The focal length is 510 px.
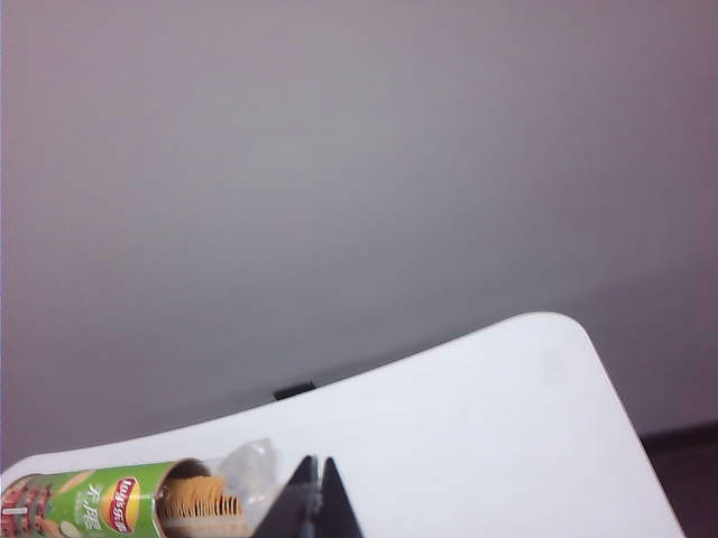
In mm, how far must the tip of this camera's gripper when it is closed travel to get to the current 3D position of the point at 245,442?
459

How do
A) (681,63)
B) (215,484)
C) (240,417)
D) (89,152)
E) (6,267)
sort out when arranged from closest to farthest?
(215,484), (240,417), (681,63), (89,152), (6,267)

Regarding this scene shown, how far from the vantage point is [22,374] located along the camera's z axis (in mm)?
1070

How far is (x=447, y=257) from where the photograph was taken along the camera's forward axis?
2.767 feet

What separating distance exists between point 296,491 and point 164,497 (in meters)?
0.392

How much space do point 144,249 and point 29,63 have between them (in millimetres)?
317

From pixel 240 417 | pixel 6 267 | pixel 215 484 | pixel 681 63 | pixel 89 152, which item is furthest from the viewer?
pixel 6 267

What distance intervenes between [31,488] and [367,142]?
57.2 cm

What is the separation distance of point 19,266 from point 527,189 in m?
0.884

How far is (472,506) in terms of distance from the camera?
1.193ft

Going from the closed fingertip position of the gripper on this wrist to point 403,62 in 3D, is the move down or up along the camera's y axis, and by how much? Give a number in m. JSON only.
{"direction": "up", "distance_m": 0.314}

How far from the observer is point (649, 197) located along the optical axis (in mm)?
760

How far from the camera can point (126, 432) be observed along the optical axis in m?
1.150

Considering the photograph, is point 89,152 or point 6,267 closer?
point 89,152

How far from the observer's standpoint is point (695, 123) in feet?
2.292

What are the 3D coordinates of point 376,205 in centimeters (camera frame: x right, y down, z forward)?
(1.7, -9.8, 80.3)

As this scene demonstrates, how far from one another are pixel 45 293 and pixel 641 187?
1027 millimetres

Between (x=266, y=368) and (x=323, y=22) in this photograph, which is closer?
(x=323, y=22)

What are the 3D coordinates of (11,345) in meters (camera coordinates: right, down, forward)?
(-0.709, 0.157, 1.026)

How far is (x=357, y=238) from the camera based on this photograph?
837 mm

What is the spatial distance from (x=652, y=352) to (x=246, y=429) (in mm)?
743

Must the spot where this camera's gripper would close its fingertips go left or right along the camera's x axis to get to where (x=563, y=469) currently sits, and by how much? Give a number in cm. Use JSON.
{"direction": "right", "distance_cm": 14.7}

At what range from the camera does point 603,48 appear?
0.660 m

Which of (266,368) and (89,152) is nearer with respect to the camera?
(89,152)

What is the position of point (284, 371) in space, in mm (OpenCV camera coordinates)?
(-161, 207, 1013)

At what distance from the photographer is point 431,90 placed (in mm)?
706

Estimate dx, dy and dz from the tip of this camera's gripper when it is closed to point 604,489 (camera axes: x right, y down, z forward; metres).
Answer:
(0.165, 0.108, 0.239)
